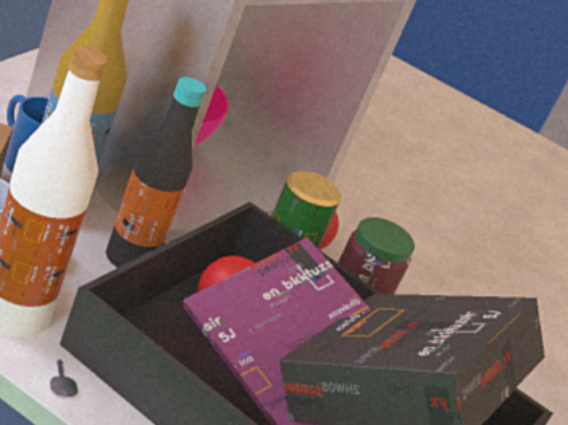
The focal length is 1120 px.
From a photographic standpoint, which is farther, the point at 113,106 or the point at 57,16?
the point at 57,16

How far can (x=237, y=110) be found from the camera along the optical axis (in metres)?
1.562

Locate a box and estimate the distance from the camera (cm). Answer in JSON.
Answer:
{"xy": [415, 363], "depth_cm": 98.9}

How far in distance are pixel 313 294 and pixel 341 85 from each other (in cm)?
35.8

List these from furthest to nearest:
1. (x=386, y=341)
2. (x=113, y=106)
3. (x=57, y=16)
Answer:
(x=57, y=16), (x=113, y=106), (x=386, y=341)

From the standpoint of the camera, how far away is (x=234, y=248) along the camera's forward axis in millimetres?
1334

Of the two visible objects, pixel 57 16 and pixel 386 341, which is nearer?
pixel 386 341

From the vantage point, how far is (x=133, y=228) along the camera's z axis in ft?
3.979

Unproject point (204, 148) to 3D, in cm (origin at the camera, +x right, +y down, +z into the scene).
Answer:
(-10.5, -8.6, 149.4)

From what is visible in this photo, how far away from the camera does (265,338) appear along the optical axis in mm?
1120

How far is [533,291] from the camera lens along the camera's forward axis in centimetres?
152.5

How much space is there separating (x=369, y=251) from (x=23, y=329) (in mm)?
397

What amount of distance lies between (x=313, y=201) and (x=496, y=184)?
22.07 inches

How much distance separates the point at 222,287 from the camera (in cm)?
115.6

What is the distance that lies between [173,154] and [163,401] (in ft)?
0.869

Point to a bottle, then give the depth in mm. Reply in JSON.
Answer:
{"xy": [44, 209], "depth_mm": 1012}

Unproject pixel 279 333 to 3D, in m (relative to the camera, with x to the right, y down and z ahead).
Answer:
(-0.004, 0.120, 1.126)

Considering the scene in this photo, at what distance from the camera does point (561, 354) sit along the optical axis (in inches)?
56.02

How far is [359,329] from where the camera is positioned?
3.616 feet
